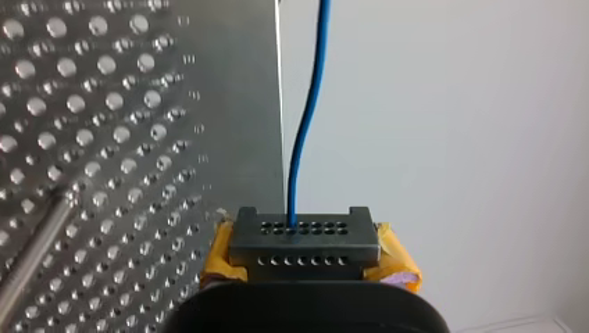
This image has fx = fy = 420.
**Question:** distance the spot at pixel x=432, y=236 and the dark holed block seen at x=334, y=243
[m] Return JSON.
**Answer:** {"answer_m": 1.133}

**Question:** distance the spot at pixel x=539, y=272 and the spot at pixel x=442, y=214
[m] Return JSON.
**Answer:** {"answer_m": 0.448}

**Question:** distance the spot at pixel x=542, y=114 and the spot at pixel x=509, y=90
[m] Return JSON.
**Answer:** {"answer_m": 0.129}

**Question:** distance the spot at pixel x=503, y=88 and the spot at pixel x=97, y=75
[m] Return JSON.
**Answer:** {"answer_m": 1.012}

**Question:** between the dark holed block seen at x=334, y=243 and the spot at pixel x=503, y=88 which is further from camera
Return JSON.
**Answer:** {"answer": "spot at pixel x=503, y=88"}

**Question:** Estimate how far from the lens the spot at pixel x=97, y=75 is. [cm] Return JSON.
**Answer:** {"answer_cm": 22.5}

